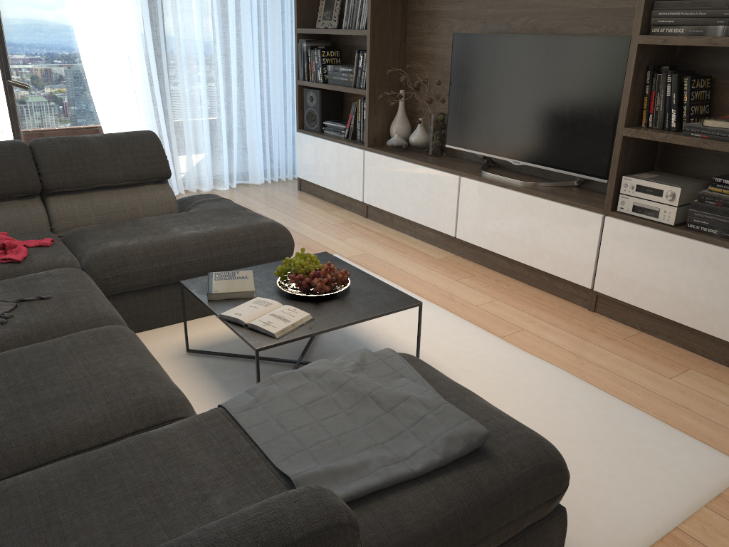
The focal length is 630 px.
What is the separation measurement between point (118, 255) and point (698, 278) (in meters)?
2.48

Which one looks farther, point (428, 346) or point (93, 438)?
point (428, 346)

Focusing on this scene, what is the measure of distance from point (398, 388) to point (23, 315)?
4.28ft

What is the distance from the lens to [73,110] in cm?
495

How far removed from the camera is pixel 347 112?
5206 millimetres

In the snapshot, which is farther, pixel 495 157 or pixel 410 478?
pixel 495 157

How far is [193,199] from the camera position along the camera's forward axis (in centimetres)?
362

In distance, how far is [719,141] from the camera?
2.54 meters

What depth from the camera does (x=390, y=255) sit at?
156 inches

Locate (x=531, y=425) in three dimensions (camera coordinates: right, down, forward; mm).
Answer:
(593, 540, 2242)

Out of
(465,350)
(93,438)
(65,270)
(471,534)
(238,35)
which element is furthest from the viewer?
(238,35)

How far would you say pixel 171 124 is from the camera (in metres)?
4.98

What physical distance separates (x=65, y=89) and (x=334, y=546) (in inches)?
193

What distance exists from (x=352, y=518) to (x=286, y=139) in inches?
199

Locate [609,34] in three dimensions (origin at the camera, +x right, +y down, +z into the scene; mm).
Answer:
(1233, -1201, 3174)

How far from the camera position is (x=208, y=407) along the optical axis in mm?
2307

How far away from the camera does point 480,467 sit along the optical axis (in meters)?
1.39

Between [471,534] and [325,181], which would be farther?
[325,181]

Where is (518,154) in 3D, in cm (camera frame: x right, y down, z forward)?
(89, -69, 363)

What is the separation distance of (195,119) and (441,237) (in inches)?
92.7

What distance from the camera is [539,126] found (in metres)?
3.47

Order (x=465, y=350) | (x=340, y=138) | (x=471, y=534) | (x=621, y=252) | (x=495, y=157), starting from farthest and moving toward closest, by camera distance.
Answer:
(x=340, y=138), (x=495, y=157), (x=621, y=252), (x=465, y=350), (x=471, y=534)

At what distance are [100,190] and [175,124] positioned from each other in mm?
2022
